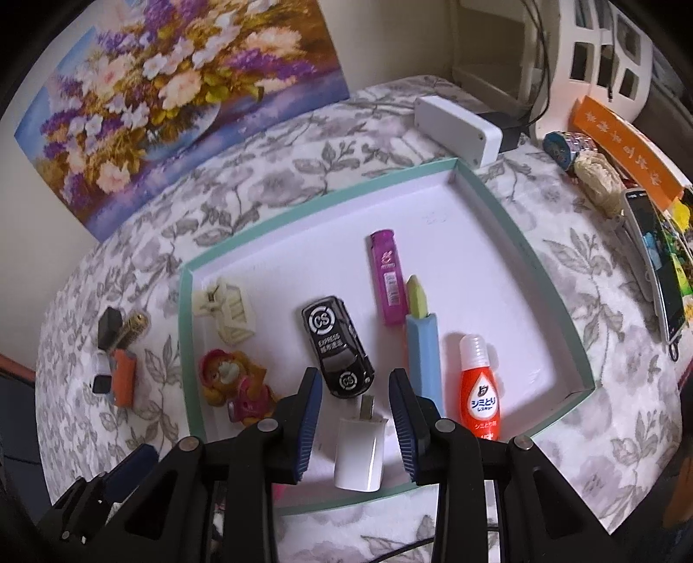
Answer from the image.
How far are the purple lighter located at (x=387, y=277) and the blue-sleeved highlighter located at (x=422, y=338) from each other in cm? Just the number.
6.5
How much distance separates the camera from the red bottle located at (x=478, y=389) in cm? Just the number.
14.3
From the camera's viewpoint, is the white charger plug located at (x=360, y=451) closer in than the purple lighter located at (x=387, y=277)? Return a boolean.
true
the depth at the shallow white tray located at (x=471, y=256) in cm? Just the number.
19.6
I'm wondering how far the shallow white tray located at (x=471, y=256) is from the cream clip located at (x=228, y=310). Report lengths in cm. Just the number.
19.6
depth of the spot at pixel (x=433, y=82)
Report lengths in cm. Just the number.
32.6
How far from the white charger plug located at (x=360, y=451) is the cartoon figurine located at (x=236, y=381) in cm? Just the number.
9.8
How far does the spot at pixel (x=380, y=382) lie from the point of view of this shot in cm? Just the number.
17.5
